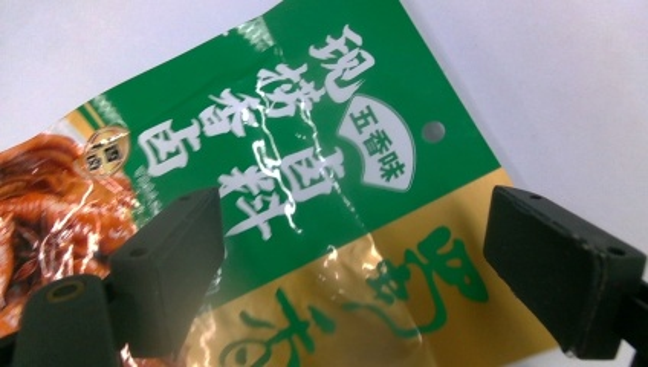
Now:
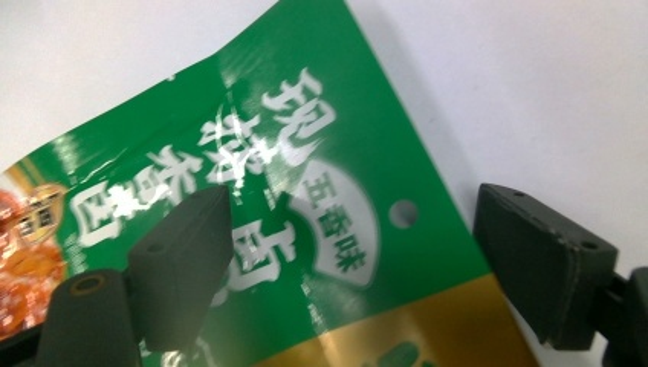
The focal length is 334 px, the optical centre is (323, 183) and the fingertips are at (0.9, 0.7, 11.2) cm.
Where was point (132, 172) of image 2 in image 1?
[195, 111]
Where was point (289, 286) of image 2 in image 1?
[341, 197]
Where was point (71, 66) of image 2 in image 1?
[114, 28]
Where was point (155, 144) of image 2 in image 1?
[214, 88]
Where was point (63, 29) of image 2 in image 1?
out of view
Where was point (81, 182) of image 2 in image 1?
[146, 122]
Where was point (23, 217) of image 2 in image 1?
[87, 156]
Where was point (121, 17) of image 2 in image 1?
out of view
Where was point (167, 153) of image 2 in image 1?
[227, 95]
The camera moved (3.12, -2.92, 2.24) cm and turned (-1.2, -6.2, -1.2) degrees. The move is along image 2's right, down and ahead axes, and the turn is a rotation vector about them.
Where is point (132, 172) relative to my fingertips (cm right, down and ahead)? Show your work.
Match in image 1: (195, 111)
Lens distortion: small
Without the rotation = (195, 111) rotated by (1.2, 6.2, 1.2) degrees = (236, 104)
Parallax in x = 236 − 132 = 104 px
Pixels from centre = 236 − 323 = -87 px
Depth = (focal length × move right − pixels from centre × move ahead) ÷ parallax = (334 × 3.12 − (-87) × 2.24) ÷ 104 = (1042.08 − (-194.88)) ÷ 104 = 1236.96 ÷ 104 = 11.9 cm
Right of the camera = (x − centre x) × depth ÷ focal length = (132 − 323) × 11.9 ÷ 334 = -6.8 cm
Down from the camera = (y − centre y) × depth ÷ focal length = (172 − 183) × 11.9 ÷ 334 = -0.4 cm
Offset = (right, down, depth) − fingertips = (-6.8, -0.4, 11.9) − (0.9, 0.7, 11.2) = (-7.7, -1.1, 0.7) cm
Would closing now pinch that exact spot? no
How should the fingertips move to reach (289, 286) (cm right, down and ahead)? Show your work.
Match in image 1: (341, 197)
Lens distortion: small
Without the rotation = (341, 197) rotated by (1.2, 6.2, 1.2) degrees = (377, 191)
Parallax in y = 191 − 286 = -95 px
Pixels from centre = 191 − 183 = 8 px
Depth = (focal length × move down − pixels from centre × move ahead) ÷ parallax = (334 × (-2.92) − 8 × 2.24) ÷ (-95) = (-975.28 − 17.92) ÷ (-95) = -993.2 ÷ (-95) = 10.5 cm
Right of the camera = (x − centre x) × depth ÷ focal length = (289 − 323) × 10.5 ÷ 334 = -1.1 cm
Down from the camera = (y − centre y) × depth ÷ focal length = (286 − 183) × 10.5 ÷ 334 = 3.2 cm
Offset = (right, down, depth) − fingertips = (-1.1, 3.2, 10.5) − (0.9, 0.7, 11.2) = (-2.0, 2.5, -0.7) cm
Would closing now pinch that exact spot? no
